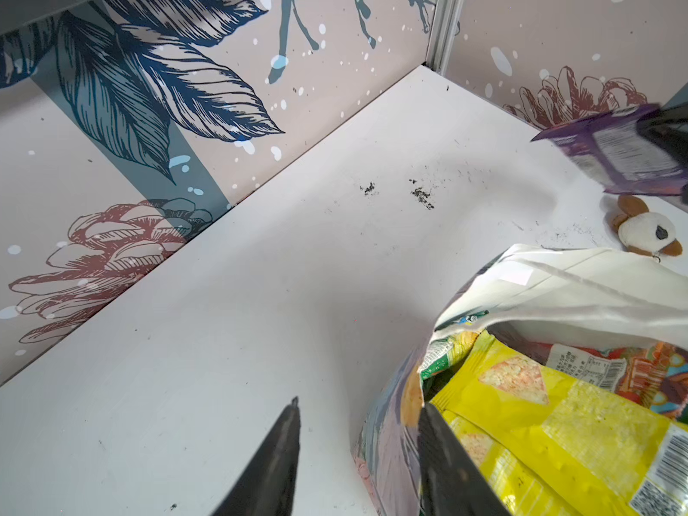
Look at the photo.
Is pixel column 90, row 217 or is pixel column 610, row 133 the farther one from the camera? Pixel column 90, row 217
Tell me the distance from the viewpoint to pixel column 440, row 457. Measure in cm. 7.2 centimetres
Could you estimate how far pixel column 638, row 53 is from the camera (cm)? 42.3 centimetres
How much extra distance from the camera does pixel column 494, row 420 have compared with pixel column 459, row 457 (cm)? 10.9 centimetres
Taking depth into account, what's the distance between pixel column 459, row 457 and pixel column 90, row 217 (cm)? 45.8 centimetres
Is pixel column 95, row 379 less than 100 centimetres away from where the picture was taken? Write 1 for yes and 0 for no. 1
